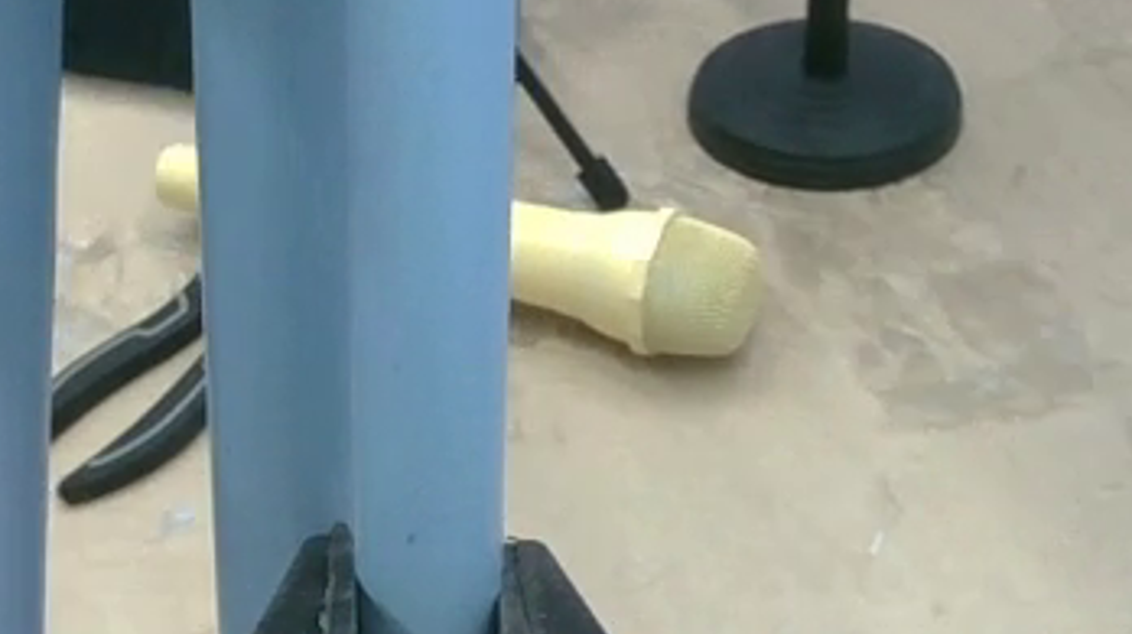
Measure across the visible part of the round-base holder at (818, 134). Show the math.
Physical size ≈ 10.7 cm
Opposite edges: (687, 105), (961, 105)
Apparent size = 961 - 687 = 274 px
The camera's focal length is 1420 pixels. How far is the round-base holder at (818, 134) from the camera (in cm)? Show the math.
Distance from the camera = focal length * physical size / apparent size = 1420 * 10.7 / 274 = 55.5 cm
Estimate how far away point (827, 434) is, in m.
0.45
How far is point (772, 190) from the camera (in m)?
0.55
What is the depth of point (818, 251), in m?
0.52
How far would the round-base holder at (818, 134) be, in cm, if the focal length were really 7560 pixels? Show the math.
Distance from the camera = focal length * physical size / apparent size = 7560 * 10.7 / 274 = 295.2 cm
